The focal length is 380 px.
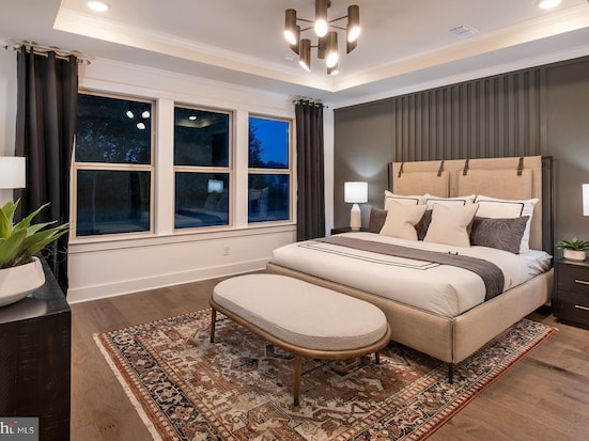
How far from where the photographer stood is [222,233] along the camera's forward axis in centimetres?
492

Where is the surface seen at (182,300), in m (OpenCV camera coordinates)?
(-1.15, 0.83, 3.94)

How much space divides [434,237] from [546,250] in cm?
114

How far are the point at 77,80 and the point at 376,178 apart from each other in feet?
12.2

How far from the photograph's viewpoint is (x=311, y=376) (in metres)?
2.35

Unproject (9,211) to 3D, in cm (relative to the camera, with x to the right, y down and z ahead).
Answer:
(-88, -3, 119)

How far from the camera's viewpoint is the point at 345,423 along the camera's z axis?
1.89 meters

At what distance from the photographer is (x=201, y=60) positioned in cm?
399

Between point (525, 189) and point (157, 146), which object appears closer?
point (525, 189)

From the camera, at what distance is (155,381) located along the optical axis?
2328 millimetres

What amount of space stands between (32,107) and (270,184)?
9.67ft

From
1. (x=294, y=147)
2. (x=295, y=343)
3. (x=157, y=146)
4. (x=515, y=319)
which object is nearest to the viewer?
(x=295, y=343)

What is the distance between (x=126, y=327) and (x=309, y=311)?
181 centimetres

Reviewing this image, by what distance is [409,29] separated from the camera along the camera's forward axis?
348 centimetres

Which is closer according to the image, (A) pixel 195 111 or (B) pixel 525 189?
(B) pixel 525 189

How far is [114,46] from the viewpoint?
354cm

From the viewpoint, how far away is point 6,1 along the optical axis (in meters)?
2.76

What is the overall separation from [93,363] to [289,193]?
3.63 m

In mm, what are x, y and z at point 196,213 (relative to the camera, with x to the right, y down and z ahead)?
(-1256, -96, 4889)

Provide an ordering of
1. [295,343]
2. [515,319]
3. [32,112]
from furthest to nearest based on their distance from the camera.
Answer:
[32,112] > [515,319] > [295,343]

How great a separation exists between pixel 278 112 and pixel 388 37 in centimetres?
202

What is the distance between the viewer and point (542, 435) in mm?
1777

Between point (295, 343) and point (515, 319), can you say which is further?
point (515, 319)
